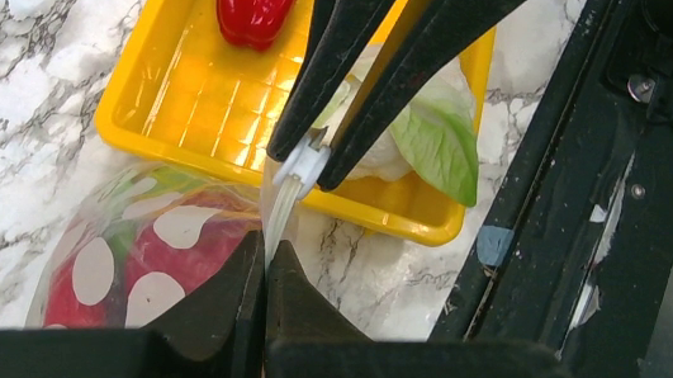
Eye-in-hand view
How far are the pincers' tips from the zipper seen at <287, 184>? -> approximately 3.4 centimeters
